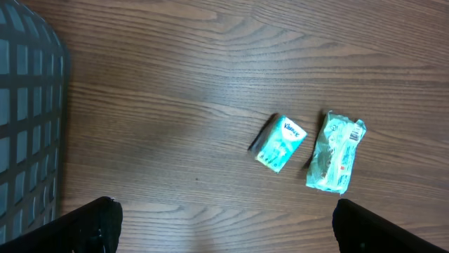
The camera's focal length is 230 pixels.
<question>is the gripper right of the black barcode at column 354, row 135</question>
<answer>Nope</answer>
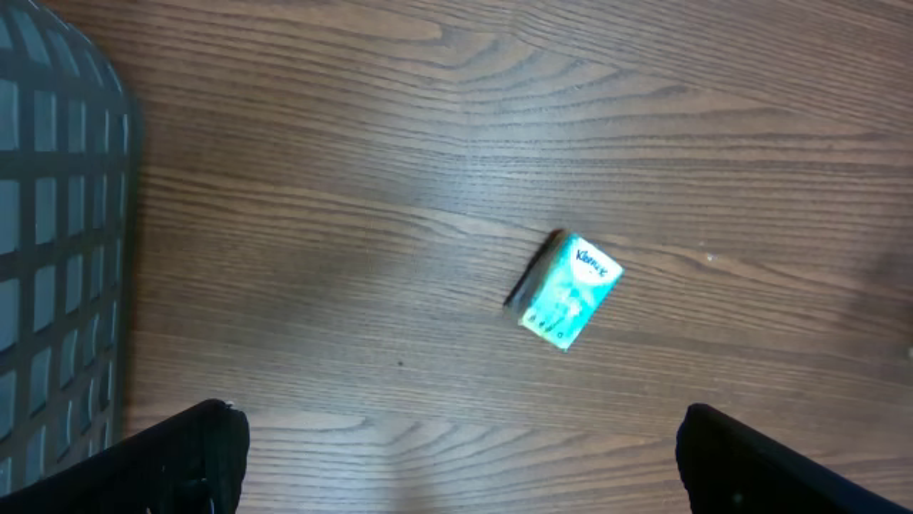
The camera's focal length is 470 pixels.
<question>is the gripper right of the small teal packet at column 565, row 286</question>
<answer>Nope</answer>
